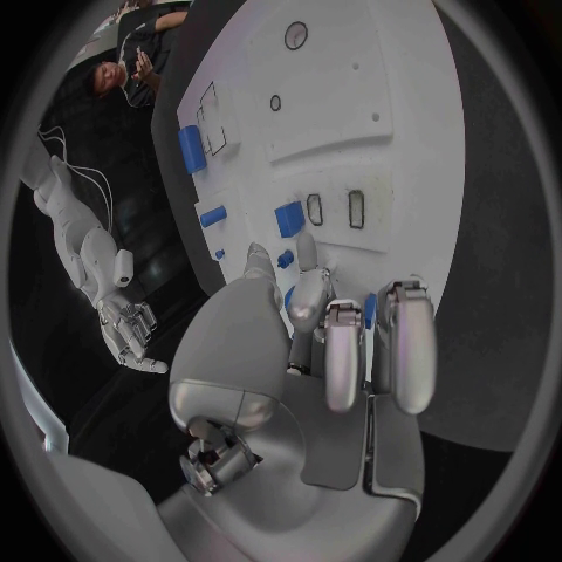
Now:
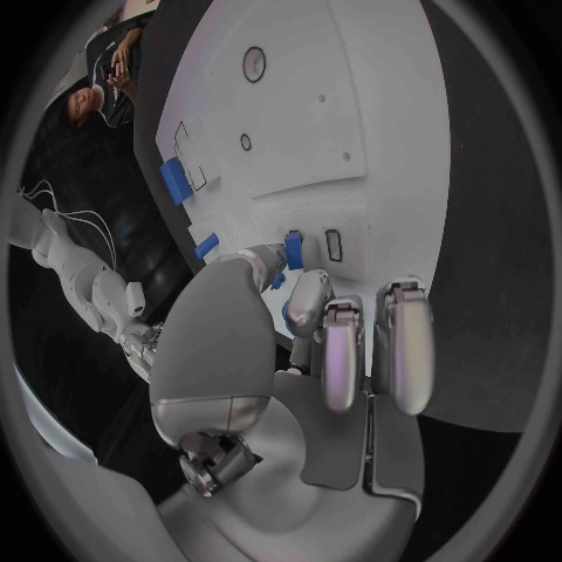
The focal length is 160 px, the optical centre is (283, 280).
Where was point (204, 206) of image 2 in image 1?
[216, 179]
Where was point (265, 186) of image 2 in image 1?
[288, 146]
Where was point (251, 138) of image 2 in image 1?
[281, 99]
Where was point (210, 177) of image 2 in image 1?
[230, 139]
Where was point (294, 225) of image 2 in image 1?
[314, 188]
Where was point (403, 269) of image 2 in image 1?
[423, 244]
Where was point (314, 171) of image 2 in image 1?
[342, 129]
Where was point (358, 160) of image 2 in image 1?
[386, 121]
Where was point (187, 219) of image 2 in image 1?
[195, 196]
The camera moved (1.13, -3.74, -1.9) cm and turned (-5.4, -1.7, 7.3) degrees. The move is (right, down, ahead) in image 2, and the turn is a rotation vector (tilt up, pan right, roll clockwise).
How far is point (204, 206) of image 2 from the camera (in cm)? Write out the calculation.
Same point in image 1: (216, 179)
Lens distortion: too large to triangulate
Estimated depth ≈ 22.7 cm
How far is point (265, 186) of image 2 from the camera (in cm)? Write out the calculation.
Same point in image 1: (288, 146)
Lens distortion: too large to triangulate
Estimated depth ≈ 12.7 cm
